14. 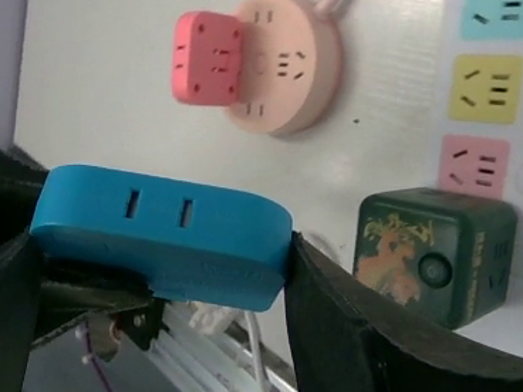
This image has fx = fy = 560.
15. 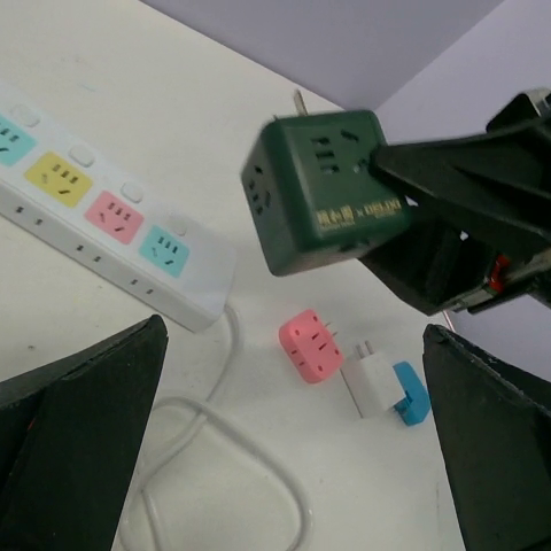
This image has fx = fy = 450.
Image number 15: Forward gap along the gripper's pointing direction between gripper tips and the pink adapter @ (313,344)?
Close to 14.5 centimetres.

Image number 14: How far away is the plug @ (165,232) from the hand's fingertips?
The gap is 2.1 centimetres.

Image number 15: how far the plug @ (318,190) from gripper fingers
About 6.1 centimetres.

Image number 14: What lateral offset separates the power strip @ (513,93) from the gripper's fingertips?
16.7 centimetres right, roughly.

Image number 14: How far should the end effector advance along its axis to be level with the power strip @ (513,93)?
12.6 centimetres ahead.

